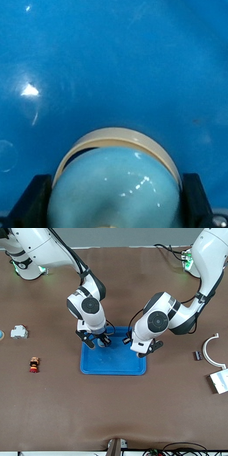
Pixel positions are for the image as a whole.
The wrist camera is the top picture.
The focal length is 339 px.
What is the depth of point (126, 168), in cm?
13.1
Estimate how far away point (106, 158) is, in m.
0.13
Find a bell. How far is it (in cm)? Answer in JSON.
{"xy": [115, 203], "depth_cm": 12.4}
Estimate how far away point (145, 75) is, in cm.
15.8
